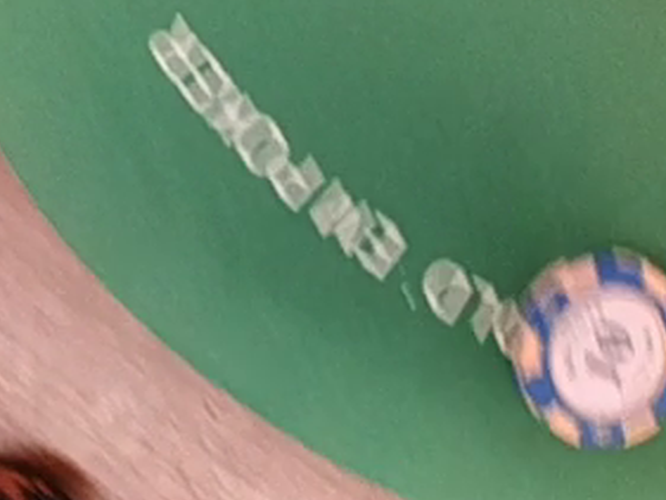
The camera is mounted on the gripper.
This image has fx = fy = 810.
### Tell me how far into the scene pixel (378, 437) sits, measured from the camera.
~184 millimeters

### Pixel (503, 84) to the pink-and-blue chip at (600, 349), how far? Don't guess: give "NOT_FOUND" if it isn't shown.
~63 millimeters

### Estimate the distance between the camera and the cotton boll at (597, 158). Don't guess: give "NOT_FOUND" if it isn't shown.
NOT_FOUND

